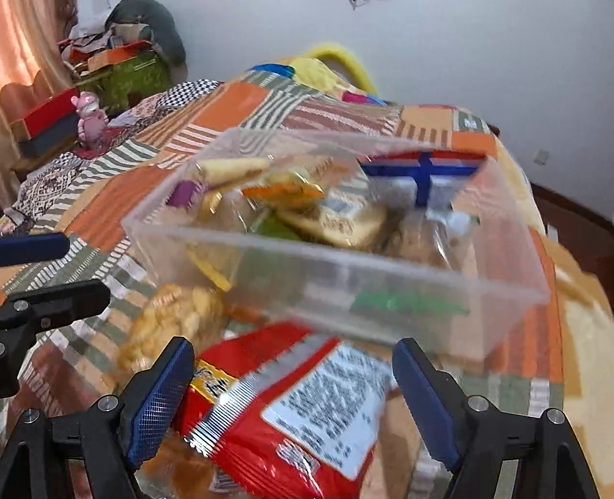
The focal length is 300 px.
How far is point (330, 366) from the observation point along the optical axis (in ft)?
0.415

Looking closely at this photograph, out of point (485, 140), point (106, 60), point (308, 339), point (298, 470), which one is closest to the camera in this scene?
point (298, 470)

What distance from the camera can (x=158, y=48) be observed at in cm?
126.2

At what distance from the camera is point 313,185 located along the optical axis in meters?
0.192

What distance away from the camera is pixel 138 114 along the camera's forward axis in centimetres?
96.8

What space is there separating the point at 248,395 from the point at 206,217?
12.8 centimetres

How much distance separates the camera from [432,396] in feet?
0.245

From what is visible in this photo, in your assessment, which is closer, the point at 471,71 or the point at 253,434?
the point at 253,434

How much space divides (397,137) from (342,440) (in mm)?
567

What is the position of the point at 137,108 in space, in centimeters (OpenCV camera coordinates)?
(-69.7, -60.2, 100.4)

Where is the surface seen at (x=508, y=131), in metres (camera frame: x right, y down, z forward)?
(1.100, -0.653, 1.266)

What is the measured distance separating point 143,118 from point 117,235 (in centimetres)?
90.2

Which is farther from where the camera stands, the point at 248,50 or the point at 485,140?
the point at 248,50

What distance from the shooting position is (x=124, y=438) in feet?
0.177

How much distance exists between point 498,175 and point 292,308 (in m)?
0.186

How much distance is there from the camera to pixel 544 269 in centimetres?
19.7

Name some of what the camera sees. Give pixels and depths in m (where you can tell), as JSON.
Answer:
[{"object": "red snack bag", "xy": [281, 430], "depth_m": 0.086}, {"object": "clear plastic bin", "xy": [350, 279]}, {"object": "patchwork quilt", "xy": [252, 106], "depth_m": 0.614}, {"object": "pink toy", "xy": [89, 115], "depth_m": 0.788}]

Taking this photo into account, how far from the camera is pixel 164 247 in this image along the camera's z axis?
0.561 ft
